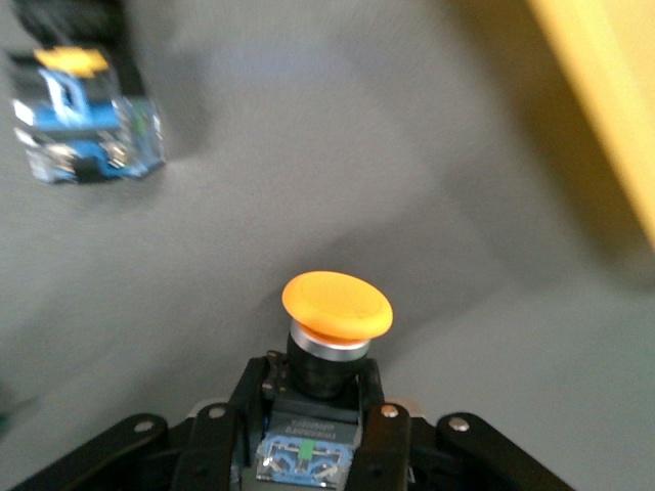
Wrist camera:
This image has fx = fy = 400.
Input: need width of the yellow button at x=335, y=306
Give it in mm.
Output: 40 mm
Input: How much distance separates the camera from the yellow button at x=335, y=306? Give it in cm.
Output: 13.8 cm
